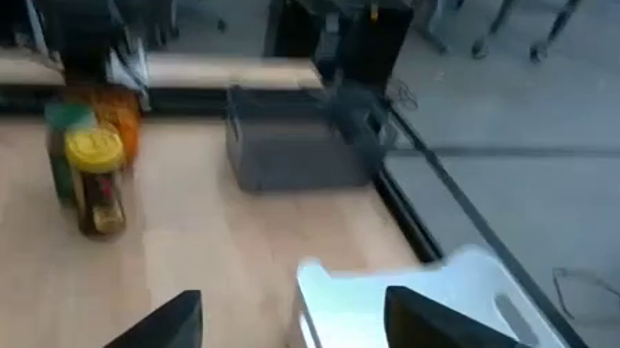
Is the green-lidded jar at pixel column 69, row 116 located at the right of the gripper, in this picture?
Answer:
No.
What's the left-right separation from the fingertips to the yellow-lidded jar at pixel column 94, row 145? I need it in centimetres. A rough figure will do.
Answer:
15 cm left.
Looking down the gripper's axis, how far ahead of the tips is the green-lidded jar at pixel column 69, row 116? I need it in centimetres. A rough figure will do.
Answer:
34 cm.
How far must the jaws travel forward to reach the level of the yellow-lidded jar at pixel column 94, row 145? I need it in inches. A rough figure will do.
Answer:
12 in.
